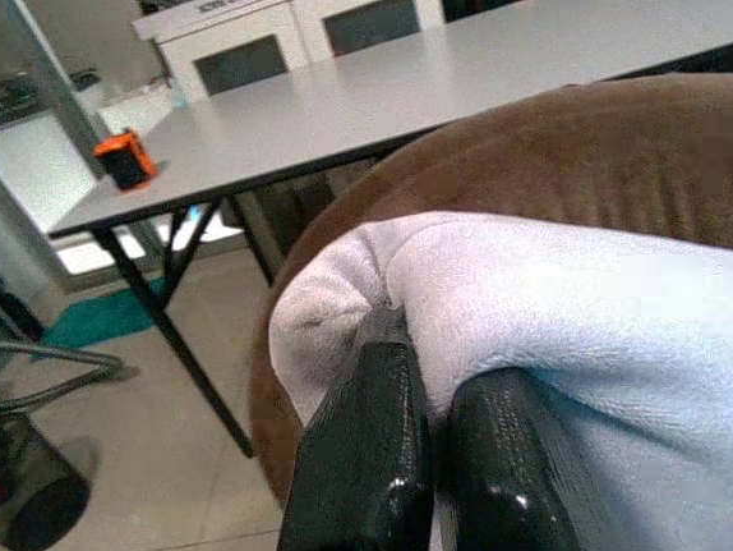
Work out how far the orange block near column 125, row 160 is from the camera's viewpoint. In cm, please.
Roughly 87.6 centimetres.

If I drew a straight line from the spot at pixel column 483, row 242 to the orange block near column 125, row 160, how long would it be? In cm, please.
Roughly 91.0 centimetres.

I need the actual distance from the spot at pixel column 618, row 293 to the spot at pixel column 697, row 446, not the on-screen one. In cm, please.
Roughly 2.5 centimetres.

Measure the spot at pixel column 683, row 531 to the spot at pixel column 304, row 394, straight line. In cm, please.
Roughly 7.1 centimetres.

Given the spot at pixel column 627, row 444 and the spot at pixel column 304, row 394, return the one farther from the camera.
The spot at pixel column 304, row 394.

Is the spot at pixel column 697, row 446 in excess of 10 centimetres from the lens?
No.

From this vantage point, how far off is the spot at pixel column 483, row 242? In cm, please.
Roughly 9.3 centimetres.

